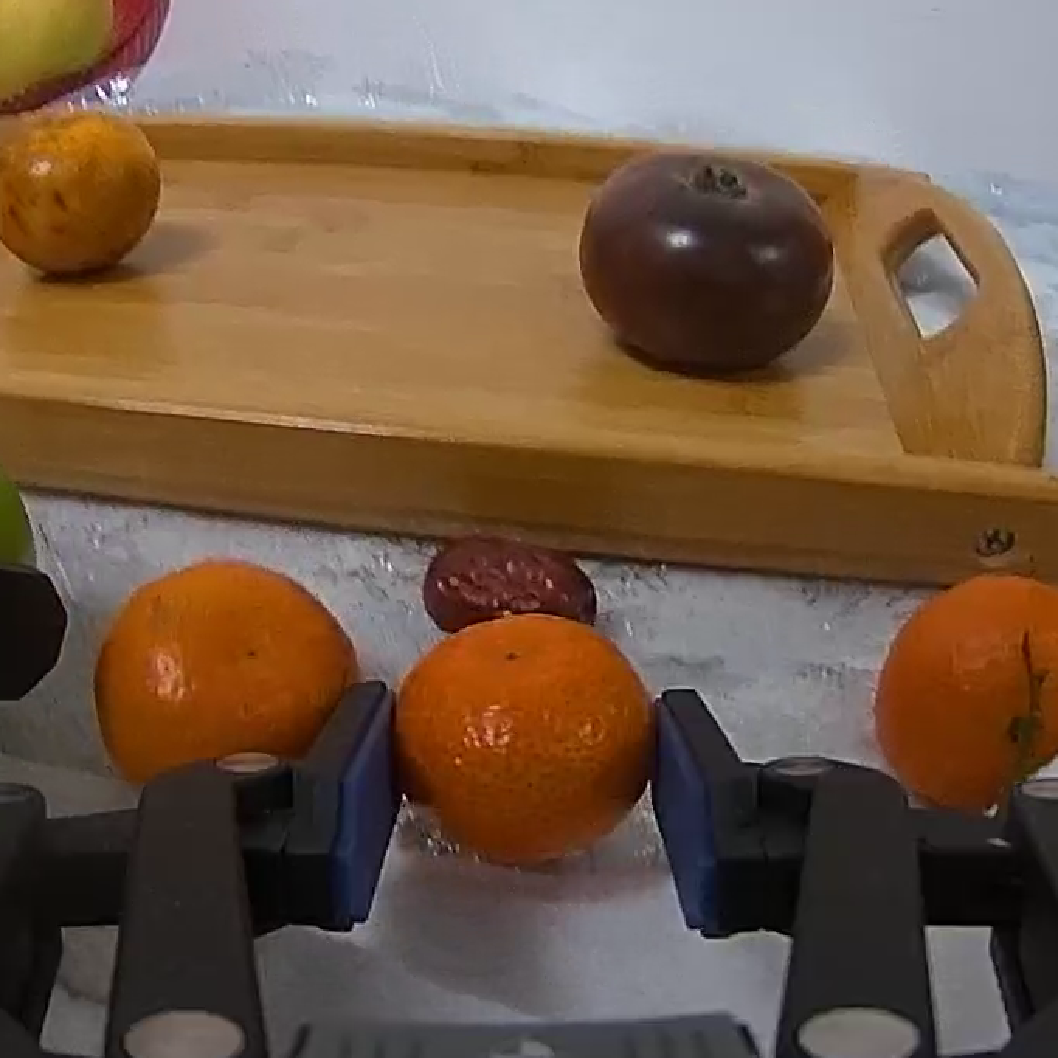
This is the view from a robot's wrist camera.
Prompt: Tell me how wide the dark purple fruit is.
Response: 6.4 centimeters

Prompt: If you measured from the camera, would the speckled orange or the wooden tray be closer?
Response: the wooden tray

Prompt: Which lies at the greater depth: the dark purple fruit or the small red date?
Response: the dark purple fruit

